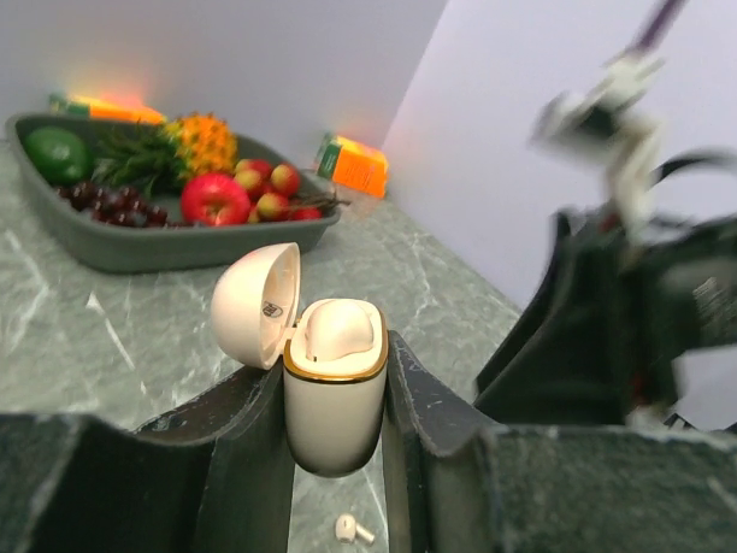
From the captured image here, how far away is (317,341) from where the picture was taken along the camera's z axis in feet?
0.320

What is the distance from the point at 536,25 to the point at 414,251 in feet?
1.350

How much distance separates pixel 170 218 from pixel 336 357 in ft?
1.694

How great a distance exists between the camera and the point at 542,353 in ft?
0.749

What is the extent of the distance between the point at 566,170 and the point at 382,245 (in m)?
0.316

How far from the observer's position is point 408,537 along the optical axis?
0.224 feet

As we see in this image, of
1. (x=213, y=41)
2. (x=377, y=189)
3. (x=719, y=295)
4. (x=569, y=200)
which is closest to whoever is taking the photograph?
(x=719, y=295)

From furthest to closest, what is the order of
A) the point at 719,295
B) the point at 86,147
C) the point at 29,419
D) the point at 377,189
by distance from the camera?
the point at 377,189 > the point at 86,147 > the point at 719,295 > the point at 29,419

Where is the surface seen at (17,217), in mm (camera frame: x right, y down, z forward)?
(-352, -59, 465)

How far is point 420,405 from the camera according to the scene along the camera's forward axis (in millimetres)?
87

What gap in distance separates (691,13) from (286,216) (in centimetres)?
59.7

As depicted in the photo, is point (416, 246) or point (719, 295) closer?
point (719, 295)

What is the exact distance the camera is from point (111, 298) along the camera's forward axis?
1.404ft

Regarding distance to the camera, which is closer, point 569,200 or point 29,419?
point 29,419

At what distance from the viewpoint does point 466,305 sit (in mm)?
708

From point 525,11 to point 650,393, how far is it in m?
0.751

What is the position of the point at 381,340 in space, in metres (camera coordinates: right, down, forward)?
(0.003, 0.014, 0.105)

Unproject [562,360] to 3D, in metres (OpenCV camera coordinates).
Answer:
(0.094, 0.041, 0.227)

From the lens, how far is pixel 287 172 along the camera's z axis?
0.617 metres

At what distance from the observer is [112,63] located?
24.21 inches

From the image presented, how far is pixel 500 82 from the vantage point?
2.666 ft

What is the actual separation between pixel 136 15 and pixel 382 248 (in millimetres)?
458

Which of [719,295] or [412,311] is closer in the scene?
[719,295]
